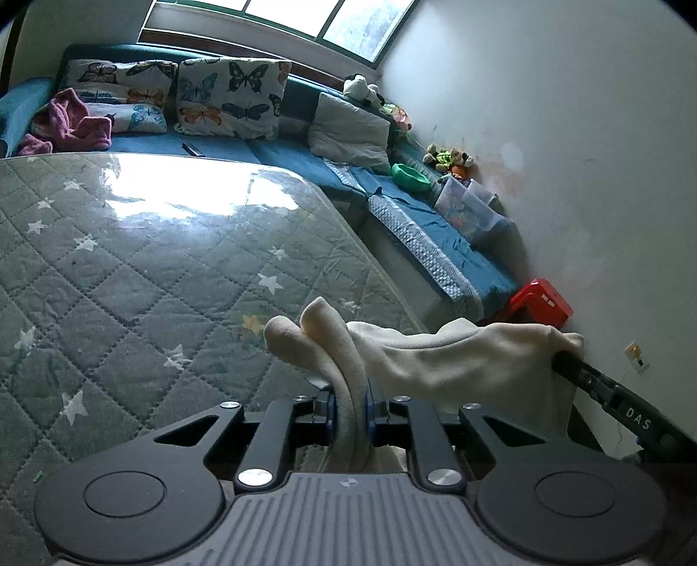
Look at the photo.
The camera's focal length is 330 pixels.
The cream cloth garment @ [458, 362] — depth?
The camera is 21.9 centimeters from the cream cloth garment @ [458, 362].
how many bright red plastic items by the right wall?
just one
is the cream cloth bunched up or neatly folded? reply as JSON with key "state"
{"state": "bunched up"}
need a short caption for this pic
Gripper at work beside a blue sofa
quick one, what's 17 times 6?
17 times 6 is 102.
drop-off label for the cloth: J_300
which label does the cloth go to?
J_300
